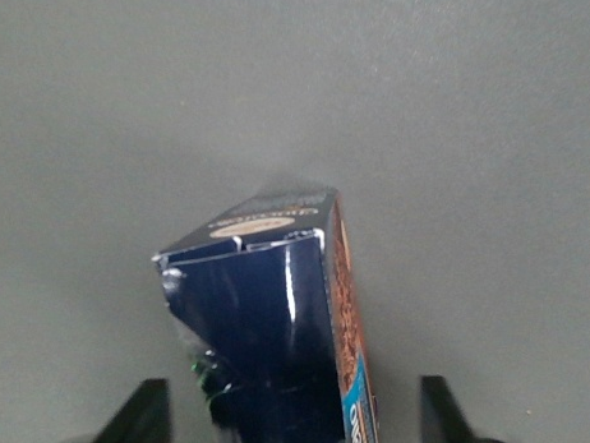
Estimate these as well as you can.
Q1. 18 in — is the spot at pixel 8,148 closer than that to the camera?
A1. yes

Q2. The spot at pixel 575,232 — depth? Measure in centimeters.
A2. 21.4 cm

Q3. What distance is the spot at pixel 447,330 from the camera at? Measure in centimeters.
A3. 22.7 cm

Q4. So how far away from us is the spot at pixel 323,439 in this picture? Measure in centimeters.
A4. 12.4 cm

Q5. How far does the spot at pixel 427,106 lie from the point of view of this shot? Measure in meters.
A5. 0.212 m

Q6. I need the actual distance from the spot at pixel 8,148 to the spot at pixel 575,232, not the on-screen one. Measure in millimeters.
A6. 265 mm

